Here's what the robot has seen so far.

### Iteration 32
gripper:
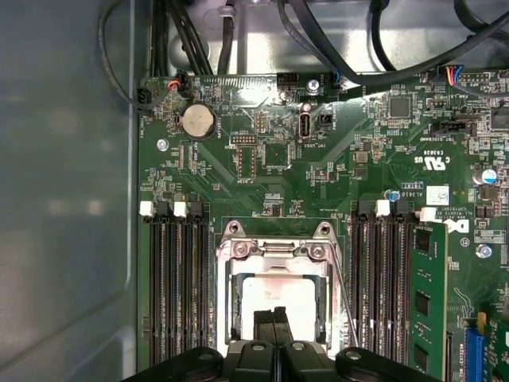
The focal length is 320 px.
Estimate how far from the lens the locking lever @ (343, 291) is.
Approximately 7.4 inches.

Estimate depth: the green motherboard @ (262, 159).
Approximately 7.7 inches.


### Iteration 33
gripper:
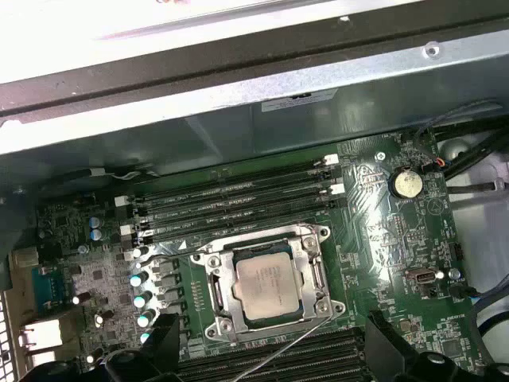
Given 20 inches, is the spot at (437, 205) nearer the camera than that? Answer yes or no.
Yes.

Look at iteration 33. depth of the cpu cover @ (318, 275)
Approximately 8.8 inches.

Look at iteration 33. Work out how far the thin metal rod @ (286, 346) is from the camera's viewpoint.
Approximately 8.9 inches.

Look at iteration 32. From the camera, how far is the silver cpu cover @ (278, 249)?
Approximately 7.4 inches.

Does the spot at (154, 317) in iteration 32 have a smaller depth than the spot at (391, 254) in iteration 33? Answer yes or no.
Yes.

